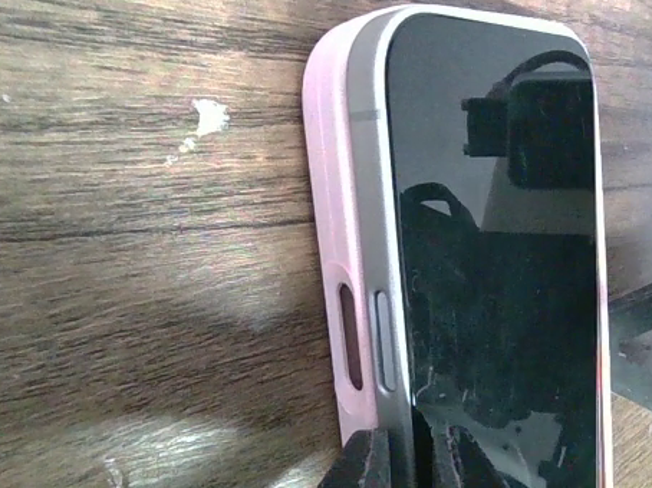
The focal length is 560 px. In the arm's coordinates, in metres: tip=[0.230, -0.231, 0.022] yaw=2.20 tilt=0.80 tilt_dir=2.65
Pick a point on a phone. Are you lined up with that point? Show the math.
Phone: pixel (453, 116)
Spot straight below the gripper: (410, 462)
Error right in the image: about 0.008 m
Error up in the image: about 0.057 m
Image right, in the arm's axes = (cos(yaw), sin(yaw)) = (cos(2.20), sin(2.20)) = (-0.589, 0.808)
Image up, in the arm's axes = (-sin(yaw), cos(yaw)) = (-0.808, -0.589)
Move = error right * image right + error up * image up = 0.008 * (-0.589, 0.808) + 0.057 * (-0.808, -0.589) = (-0.051, -0.027) m
Goal = tip + move = (0.230, -0.231) + (-0.051, -0.027) = (0.179, -0.258) m
Distance to move = sqrt((-0.051)^2 + (-0.027)^2) = 0.058 m
Lined up (within 0.02 m)? 0.058 >= 0.02, so no
